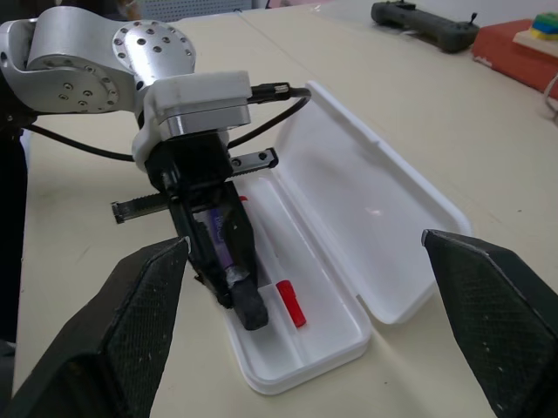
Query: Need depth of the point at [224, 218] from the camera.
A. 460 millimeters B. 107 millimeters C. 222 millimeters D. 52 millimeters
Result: C. 222 millimeters
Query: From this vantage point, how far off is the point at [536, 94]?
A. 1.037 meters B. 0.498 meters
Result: B. 0.498 meters
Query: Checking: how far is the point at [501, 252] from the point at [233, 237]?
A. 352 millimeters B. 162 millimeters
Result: B. 162 millimeters
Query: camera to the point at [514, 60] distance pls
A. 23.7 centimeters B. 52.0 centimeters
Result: B. 52.0 centimeters
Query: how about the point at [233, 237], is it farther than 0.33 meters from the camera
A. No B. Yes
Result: A. No
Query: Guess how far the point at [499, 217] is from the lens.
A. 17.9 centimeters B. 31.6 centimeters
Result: B. 31.6 centimeters
